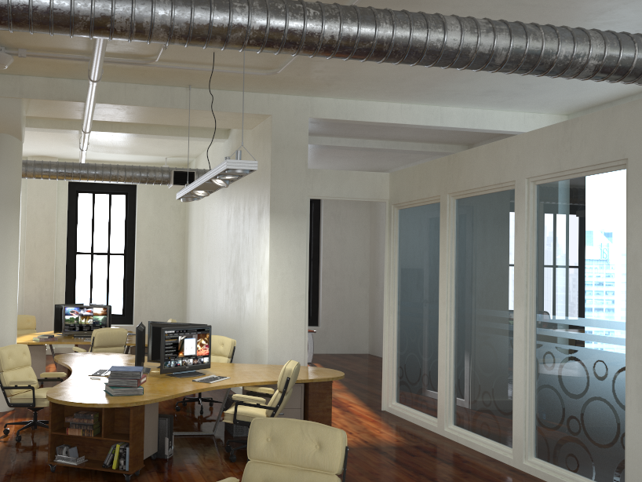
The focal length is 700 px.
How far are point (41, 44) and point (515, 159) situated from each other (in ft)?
17.3

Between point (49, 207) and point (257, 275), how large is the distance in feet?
23.1

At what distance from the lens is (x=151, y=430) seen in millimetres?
6743

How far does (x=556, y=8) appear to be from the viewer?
6.98m

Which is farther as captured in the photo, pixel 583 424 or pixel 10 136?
pixel 10 136

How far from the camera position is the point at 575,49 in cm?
522

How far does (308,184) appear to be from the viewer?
9943 mm

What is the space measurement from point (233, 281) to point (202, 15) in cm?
761

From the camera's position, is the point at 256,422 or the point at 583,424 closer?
the point at 256,422

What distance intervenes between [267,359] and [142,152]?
6675 mm

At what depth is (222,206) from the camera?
1253cm

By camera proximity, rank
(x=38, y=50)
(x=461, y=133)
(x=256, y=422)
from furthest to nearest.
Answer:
(x=461, y=133) > (x=38, y=50) > (x=256, y=422)

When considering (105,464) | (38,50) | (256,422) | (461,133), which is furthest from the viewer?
(461,133)

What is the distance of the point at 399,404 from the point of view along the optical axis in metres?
10.00

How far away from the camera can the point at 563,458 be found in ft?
23.0

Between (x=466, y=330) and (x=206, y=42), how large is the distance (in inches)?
210

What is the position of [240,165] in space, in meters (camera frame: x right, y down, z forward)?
(-0.75, -0.71, 6.47)

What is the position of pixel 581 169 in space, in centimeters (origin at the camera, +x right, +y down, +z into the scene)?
(232, -64, 687)

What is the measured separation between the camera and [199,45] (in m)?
4.44

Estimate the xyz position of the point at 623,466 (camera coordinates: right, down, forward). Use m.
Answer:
(2.49, 1.89, 6.35)

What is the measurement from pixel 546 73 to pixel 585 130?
1704 millimetres

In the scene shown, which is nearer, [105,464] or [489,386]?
[105,464]

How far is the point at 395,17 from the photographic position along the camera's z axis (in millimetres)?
4776
